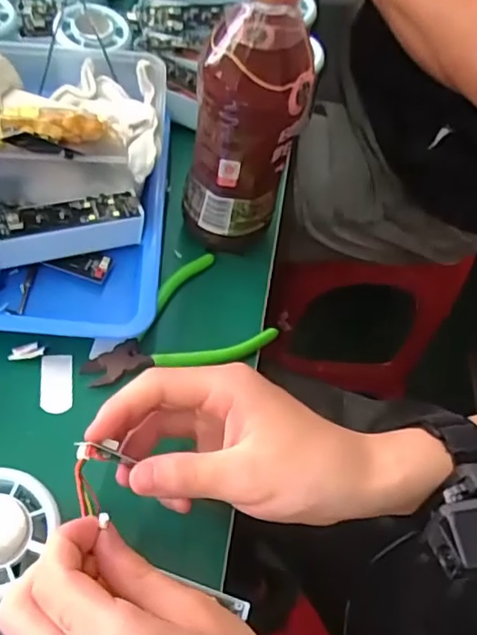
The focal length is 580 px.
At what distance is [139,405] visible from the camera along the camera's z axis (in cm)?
26.8

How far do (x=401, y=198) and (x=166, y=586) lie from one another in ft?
1.83

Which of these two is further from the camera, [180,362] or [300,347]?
[300,347]

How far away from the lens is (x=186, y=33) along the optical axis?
49.9cm

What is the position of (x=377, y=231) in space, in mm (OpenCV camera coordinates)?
(161, -99, 727)

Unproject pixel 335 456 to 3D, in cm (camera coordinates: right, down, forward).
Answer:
(4.5, 6.7, 28.0)

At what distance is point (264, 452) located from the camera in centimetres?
26.8

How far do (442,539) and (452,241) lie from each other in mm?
524

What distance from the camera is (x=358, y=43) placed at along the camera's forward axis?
28.64 inches

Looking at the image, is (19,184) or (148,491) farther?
(19,184)

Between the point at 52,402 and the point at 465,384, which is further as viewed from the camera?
the point at 465,384

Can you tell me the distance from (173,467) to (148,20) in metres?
0.40

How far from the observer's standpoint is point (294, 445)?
0.27 meters

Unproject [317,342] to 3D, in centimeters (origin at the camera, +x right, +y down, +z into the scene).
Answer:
(13.1, 4.6, 101.7)

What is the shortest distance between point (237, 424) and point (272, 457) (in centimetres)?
2.2

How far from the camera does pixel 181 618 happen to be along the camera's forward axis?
0.726 ft

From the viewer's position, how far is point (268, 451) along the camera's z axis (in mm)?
269

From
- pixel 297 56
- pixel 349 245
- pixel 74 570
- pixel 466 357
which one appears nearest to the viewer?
pixel 74 570

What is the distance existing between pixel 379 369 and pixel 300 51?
82.6cm

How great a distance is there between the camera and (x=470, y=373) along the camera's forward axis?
3.712ft

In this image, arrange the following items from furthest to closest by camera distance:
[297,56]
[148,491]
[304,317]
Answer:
1. [304,317]
2. [297,56]
3. [148,491]

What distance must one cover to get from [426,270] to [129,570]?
730mm

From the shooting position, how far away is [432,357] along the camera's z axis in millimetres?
1137
